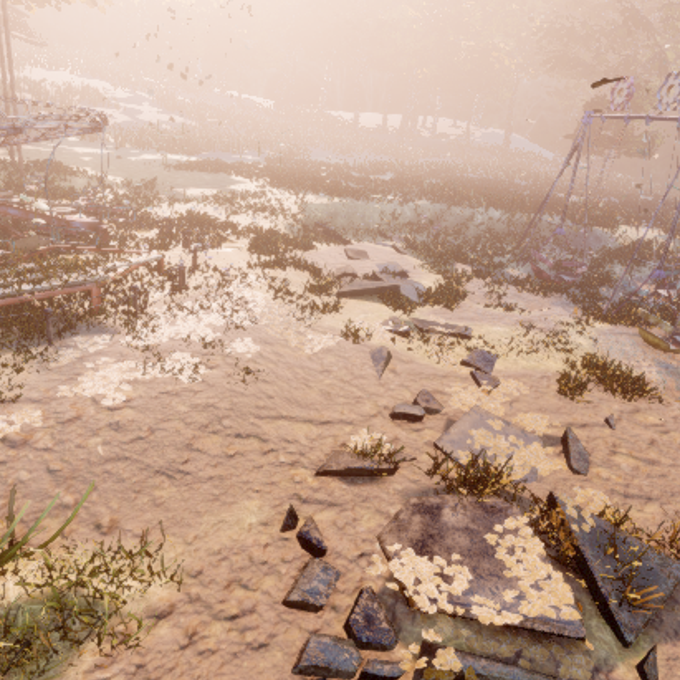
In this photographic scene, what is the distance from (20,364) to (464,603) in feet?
26.9

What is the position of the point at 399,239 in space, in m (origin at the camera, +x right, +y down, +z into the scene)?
(2.75, -4.63, 23.77)

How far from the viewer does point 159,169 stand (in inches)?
1184

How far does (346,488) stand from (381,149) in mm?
60927

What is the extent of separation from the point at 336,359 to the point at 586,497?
574 cm

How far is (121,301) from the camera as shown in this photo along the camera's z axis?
41.6ft

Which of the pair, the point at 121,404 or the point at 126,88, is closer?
the point at 121,404

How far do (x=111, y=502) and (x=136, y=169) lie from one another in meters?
26.3

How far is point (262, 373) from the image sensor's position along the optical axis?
33.4 feet

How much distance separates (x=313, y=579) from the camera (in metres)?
6.11

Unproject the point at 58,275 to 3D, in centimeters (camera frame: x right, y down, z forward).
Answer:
(-614, -145, 1186)

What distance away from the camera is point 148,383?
9378mm

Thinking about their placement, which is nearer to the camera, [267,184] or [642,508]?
[642,508]

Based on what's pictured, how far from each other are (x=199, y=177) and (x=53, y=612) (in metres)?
27.0

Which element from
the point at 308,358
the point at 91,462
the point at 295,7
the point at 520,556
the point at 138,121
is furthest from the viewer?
the point at 295,7

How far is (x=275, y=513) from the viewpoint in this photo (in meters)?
7.22

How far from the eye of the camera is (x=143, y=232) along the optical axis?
19.0 metres

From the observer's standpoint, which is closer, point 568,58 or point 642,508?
point 642,508

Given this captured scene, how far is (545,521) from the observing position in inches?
281

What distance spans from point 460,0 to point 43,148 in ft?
173

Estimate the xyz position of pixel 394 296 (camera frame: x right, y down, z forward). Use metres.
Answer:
(1.71, -1.36, 16.20)

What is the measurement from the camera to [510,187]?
38.7 m

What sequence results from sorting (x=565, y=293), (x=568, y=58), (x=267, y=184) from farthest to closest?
(x=568, y=58)
(x=267, y=184)
(x=565, y=293)
